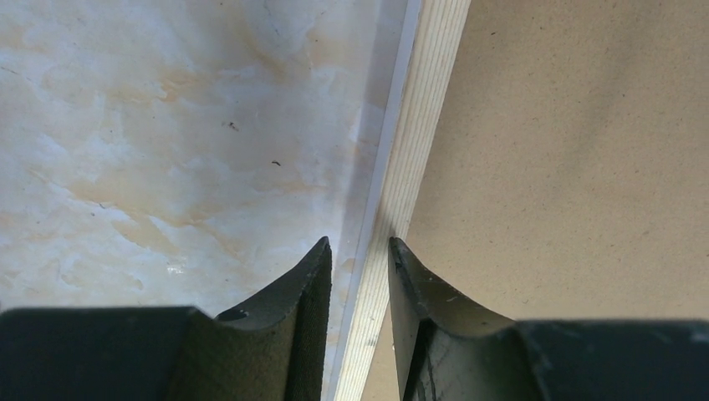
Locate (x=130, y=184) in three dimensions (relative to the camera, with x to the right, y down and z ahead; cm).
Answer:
(-9.7, -0.7, 15.2)

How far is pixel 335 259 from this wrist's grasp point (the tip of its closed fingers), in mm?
33

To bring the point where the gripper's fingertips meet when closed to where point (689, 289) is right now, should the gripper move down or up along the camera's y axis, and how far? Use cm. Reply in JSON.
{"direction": "down", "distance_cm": 3.0}

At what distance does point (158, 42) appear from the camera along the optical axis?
126 mm

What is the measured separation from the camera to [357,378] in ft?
0.667

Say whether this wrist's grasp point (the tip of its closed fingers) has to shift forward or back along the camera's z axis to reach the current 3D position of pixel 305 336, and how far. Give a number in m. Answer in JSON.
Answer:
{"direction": "back", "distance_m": 0.068}

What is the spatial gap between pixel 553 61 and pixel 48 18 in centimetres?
17.9

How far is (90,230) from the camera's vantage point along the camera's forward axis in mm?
161

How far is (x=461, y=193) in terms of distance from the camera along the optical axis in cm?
15.9

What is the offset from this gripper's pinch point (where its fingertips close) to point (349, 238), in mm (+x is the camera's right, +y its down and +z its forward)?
(-5, -1, 24)

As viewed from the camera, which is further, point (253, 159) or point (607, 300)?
point (607, 300)

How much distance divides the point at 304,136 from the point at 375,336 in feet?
0.356

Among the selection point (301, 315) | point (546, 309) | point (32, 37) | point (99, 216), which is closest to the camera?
point (301, 315)

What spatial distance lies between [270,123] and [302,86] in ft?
0.064

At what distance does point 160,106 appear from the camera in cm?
13.7

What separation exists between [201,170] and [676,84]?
0.197 m

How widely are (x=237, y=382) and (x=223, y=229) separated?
127mm

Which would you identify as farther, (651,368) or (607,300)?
(607,300)

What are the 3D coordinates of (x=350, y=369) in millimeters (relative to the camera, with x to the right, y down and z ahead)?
(-5, 94, 199)

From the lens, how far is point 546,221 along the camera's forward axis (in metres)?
0.172

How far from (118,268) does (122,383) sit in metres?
0.172

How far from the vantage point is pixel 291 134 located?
146mm

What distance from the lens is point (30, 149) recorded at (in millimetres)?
141

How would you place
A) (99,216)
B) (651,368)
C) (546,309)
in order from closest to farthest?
(651,368)
(99,216)
(546,309)

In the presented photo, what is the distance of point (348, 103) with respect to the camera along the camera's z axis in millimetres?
142

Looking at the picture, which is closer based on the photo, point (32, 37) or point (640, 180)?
point (32, 37)

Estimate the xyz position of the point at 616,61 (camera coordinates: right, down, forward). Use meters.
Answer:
(0.099, -0.054, 0.137)
